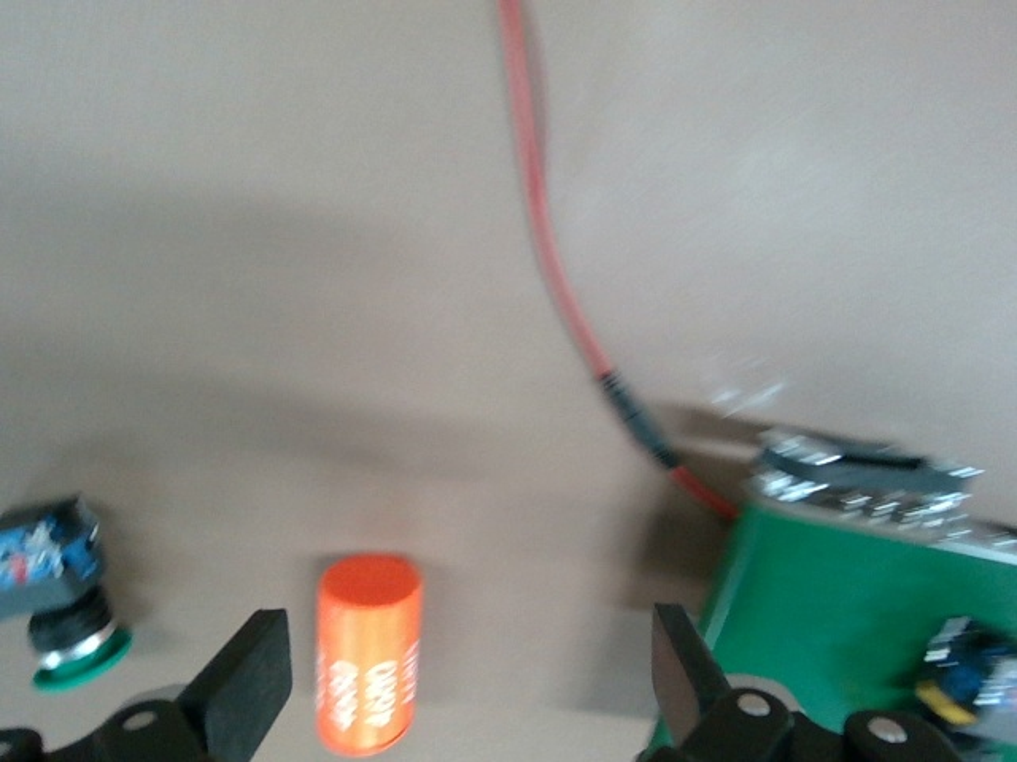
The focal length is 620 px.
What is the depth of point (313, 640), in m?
0.317
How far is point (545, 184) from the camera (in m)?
0.260
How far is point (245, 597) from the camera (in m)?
0.305
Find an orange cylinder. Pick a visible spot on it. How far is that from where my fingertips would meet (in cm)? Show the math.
Where the fingertips would meet: pixel (474, 620), depth ≈ 16.4 cm
Orange cylinder: pixel (369, 651), depth ≈ 27.1 cm
Ahead = object depth − fingertip depth = 27.1 − 16.4 = 10.7 cm
Right of the fingertips ≈ -5.3 cm
Down from the fingertips ≈ 5.5 cm
Total distance = √(ahead² + right² + down²) = √(10.7² + (-5.3)² + 5.5²) = 13.1 cm
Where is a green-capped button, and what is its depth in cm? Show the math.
Location: (62, 600)
Edges: (30, 505), (82, 684)
Apparent size = √((82 − 30)² + (684 − 505)²) = 186 px
Actual size ≈ 8.4 cm
Distance = focal length × actual size ÷ apparent size = 620 × 8.4 ÷ 186 = 28.0 cm
